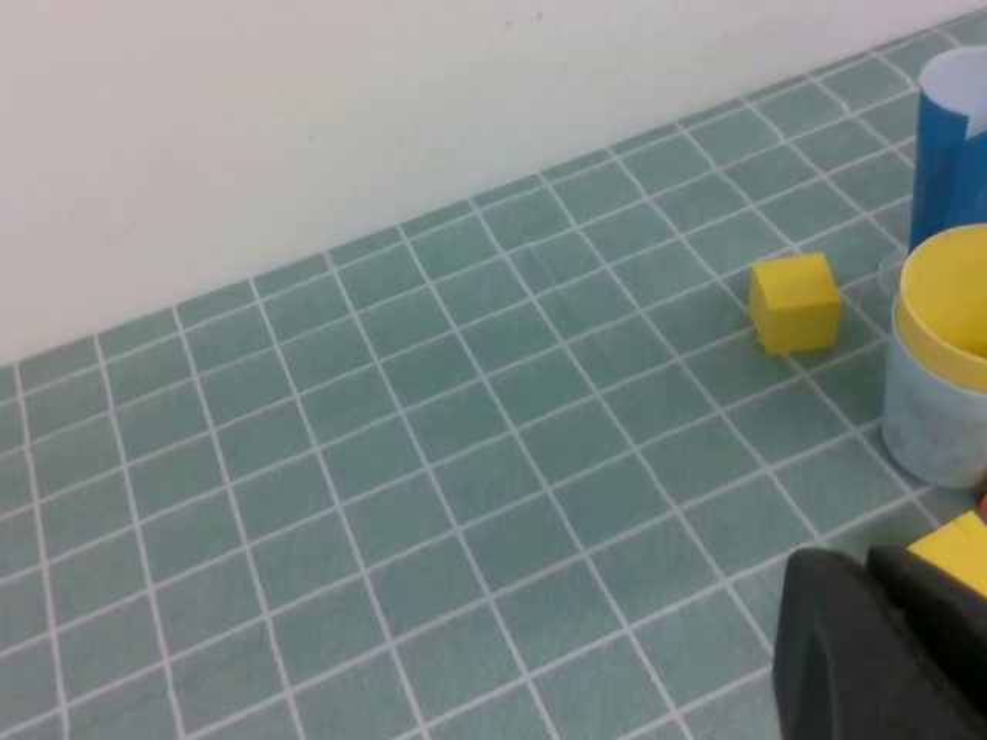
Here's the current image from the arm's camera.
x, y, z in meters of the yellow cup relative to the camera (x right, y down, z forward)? (0.193, -0.030, 0.410)
